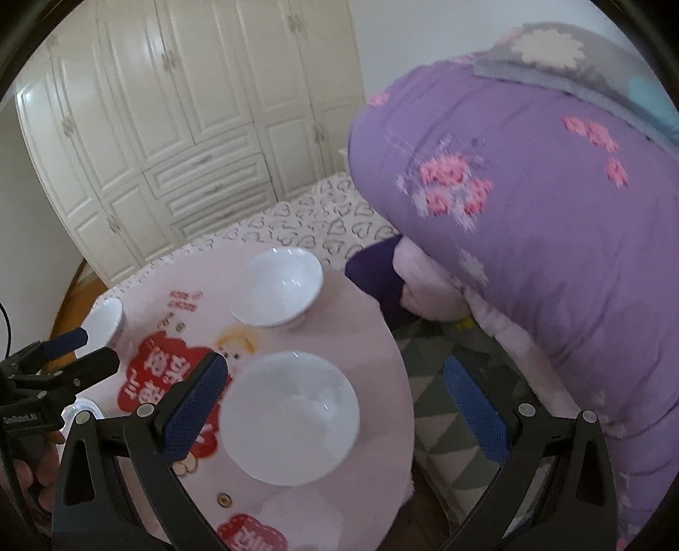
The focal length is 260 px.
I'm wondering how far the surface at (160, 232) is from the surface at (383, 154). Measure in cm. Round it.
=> 171 centimetres.
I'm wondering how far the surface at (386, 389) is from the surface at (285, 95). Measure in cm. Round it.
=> 169 centimetres.
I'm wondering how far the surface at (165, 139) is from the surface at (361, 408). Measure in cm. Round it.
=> 172 centimetres.
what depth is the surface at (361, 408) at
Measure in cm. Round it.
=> 23 centimetres.
